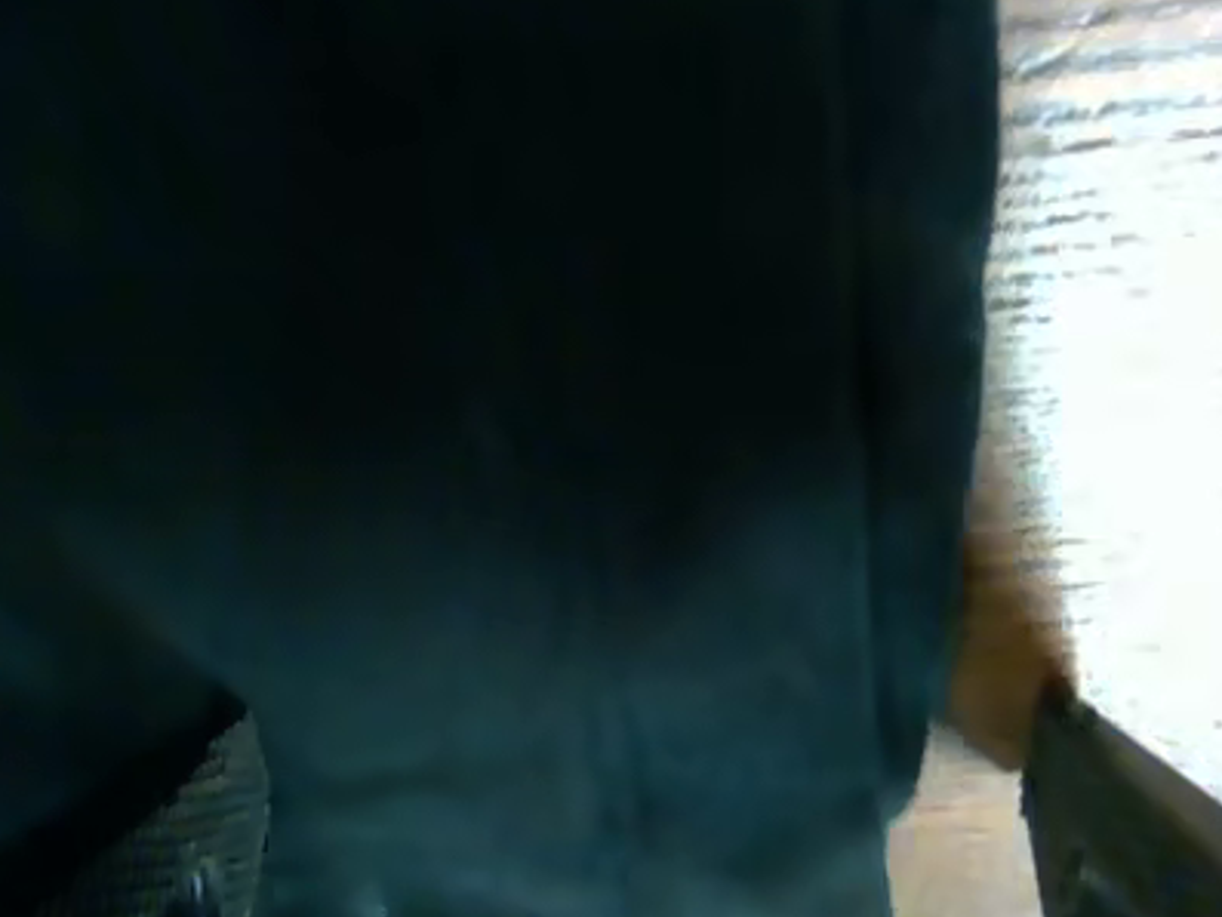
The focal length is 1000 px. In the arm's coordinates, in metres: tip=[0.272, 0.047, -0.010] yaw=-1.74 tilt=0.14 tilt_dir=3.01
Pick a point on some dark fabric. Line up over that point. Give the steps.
Dark fabric: at (315, 216)
Spot straight below the gripper: (607, 759)
Error right in the picture ≈ -0.019 m
Error up in the picture ≈ 0.056 m
Picture right, in the arm's axes = (cos(yaw), sin(yaw)) = (cos(-1.74), sin(-1.74)) = (-0.168, -0.986)
Picture up, in the arm's axes = (-sin(yaw), cos(yaw)) = (0.986, -0.168)
Move = error right × picture right + error up × picture up = -0.019 × (-0.168, -0.986) + 0.056 × (0.986, -0.168) = (0.058, 0.009) m
Goal = tip + move = (0.272, 0.047) + (0.058, 0.009) = (0.330, 0.056) m
Distance to move = √(0.058² + 0.009²) = 0.059 m
Lined up before moving (within 0.02 m)? 0.059 ≥ 0.02, so no
